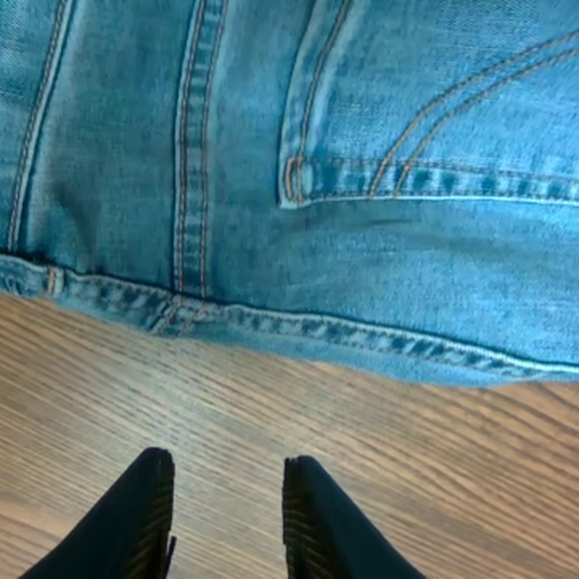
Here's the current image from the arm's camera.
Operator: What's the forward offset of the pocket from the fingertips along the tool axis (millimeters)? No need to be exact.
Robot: 110 mm.
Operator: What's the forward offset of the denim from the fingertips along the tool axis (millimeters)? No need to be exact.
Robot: 108 mm.
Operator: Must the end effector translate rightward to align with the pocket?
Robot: Yes.
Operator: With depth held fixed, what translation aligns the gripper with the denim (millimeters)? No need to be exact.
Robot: Right by 62 mm, up by 23 mm.
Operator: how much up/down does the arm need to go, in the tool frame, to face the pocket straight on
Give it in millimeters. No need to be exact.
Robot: Up by 54 mm.
